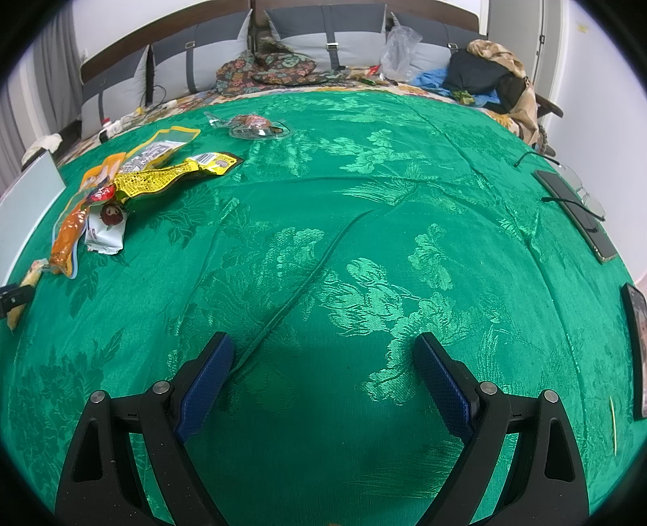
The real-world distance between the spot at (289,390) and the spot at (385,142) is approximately 255 millimeters.
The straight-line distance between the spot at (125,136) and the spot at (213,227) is 502 millimeters.
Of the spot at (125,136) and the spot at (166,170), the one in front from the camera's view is the spot at (166,170).
